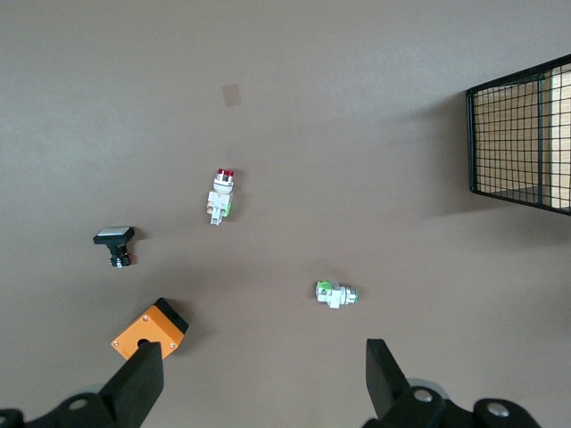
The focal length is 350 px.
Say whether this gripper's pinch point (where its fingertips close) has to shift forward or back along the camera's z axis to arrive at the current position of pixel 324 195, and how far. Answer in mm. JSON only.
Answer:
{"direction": "forward", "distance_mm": 378}

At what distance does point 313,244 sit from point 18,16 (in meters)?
0.538

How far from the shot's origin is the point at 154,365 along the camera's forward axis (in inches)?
5.63

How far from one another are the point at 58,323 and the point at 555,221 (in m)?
0.841

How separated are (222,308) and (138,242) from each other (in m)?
0.175

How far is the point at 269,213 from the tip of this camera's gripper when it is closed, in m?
0.390

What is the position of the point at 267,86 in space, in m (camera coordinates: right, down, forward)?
(-0.031, -0.193, 0.508)

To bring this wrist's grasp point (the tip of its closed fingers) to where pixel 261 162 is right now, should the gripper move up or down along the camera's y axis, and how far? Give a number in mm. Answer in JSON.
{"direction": "up", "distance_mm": 147}

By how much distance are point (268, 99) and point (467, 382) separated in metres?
0.594

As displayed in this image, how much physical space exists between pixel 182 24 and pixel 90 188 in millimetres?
283

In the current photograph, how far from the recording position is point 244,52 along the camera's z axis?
49.8cm

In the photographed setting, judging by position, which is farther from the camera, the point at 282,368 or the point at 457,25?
the point at 282,368

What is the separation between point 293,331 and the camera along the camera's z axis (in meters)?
0.589

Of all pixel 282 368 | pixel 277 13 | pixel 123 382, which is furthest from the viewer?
pixel 282 368

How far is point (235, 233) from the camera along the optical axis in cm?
55.4

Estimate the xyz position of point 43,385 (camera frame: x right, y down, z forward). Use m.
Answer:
(-0.432, 0.296, 0.605)

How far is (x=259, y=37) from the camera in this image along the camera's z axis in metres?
0.494

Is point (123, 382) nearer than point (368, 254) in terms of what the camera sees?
Yes

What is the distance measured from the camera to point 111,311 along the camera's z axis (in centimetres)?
57.9

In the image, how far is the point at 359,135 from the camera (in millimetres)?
524

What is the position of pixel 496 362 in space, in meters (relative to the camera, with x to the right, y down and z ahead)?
(0.367, 0.255, 0.604)

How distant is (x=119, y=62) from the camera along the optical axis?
1.639ft

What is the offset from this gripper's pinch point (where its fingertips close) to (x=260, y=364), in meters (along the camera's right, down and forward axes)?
(-0.037, 0.193, 0.437)

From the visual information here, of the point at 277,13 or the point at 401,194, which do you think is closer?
the point at 277,13

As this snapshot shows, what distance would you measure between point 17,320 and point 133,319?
0.196 m

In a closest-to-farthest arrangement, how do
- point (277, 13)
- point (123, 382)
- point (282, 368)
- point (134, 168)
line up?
point (123, 382) < point (277, 13) < point (134, 168) < point (282, 368)

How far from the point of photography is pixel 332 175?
536 millimetres
